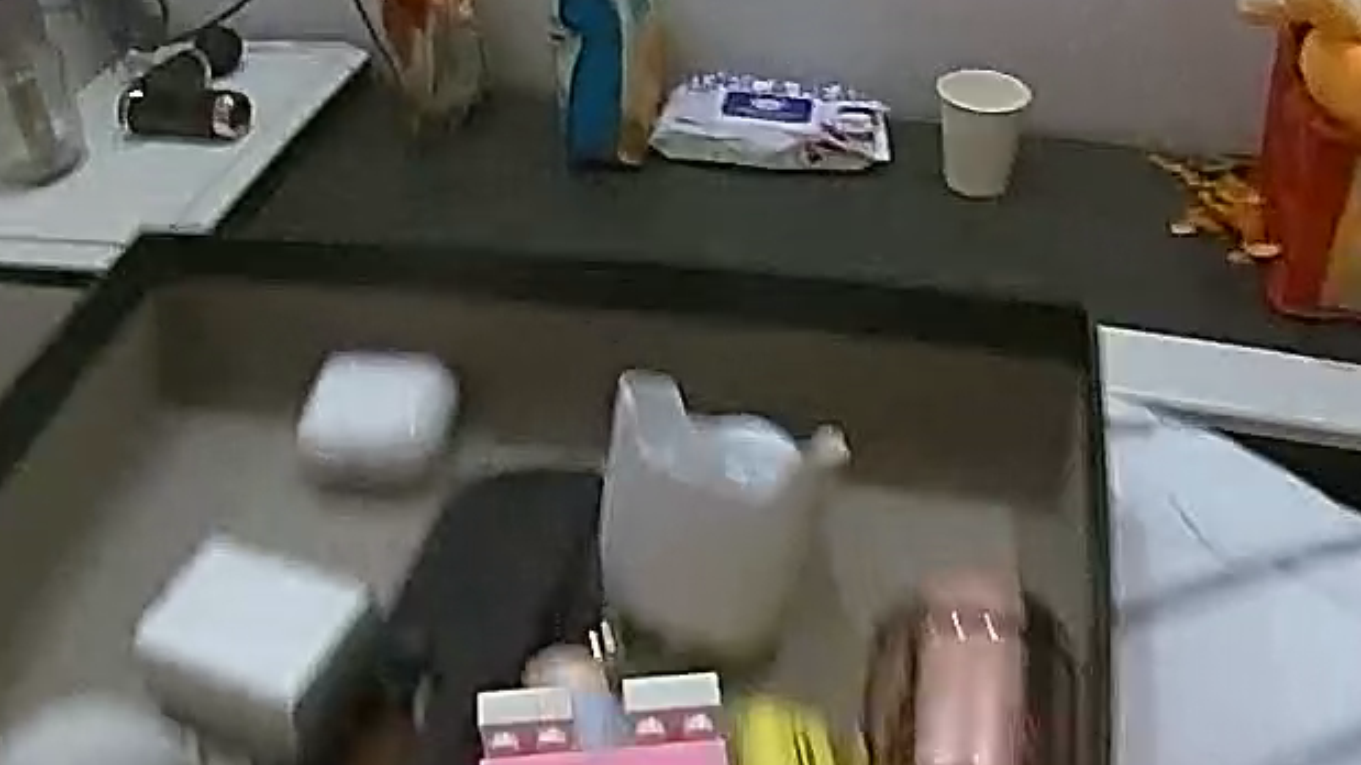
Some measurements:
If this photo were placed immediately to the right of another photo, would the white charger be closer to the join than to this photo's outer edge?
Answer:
Yes
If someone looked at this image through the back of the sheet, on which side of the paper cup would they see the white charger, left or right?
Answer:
Right
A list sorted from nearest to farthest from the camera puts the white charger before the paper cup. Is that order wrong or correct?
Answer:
Correct
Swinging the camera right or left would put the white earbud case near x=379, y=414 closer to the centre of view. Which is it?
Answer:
Left
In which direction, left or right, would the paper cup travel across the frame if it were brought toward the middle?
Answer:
Left
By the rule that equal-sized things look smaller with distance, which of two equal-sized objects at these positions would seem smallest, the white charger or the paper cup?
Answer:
The paper cup
